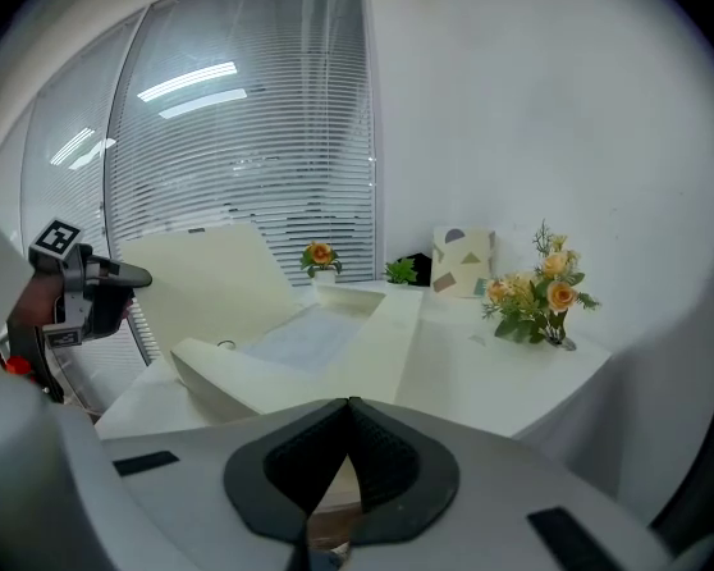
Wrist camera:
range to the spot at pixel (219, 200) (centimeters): 54
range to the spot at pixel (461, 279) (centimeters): 48
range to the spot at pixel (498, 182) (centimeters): 46
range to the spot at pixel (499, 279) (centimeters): 28
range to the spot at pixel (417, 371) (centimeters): 22
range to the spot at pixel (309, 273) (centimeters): 51
